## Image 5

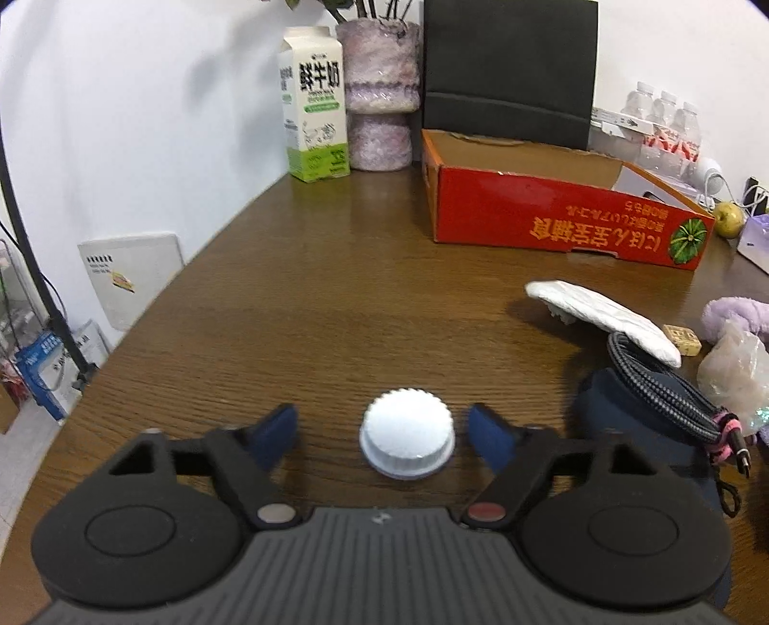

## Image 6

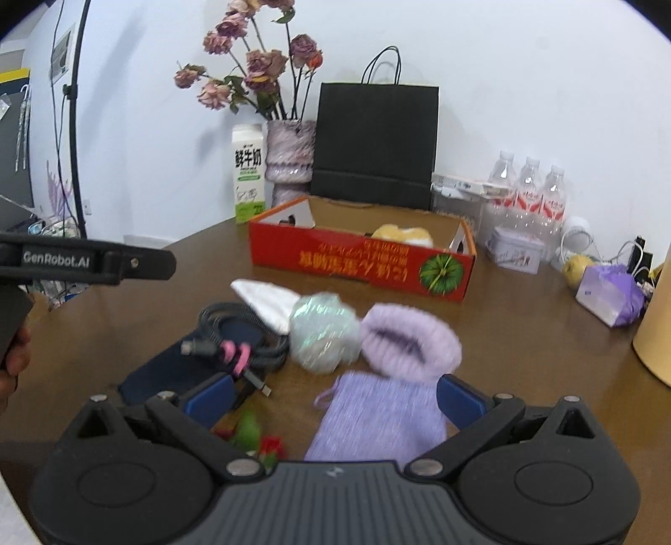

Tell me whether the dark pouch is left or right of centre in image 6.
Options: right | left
left
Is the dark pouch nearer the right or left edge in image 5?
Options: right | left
right
